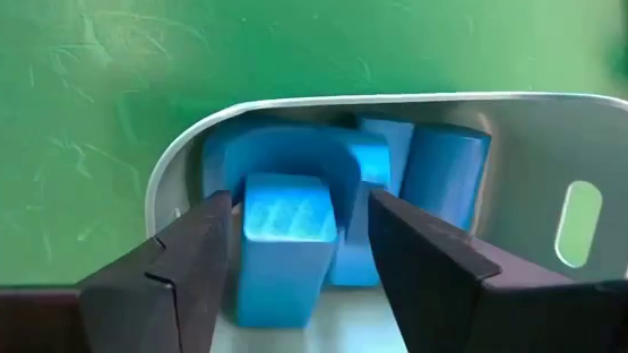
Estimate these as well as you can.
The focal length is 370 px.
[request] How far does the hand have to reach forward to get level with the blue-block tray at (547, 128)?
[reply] Still 3.6 centimetres.
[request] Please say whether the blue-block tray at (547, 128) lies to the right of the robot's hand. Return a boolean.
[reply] True
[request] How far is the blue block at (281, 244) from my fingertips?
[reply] Something like 1.4 centimetres.
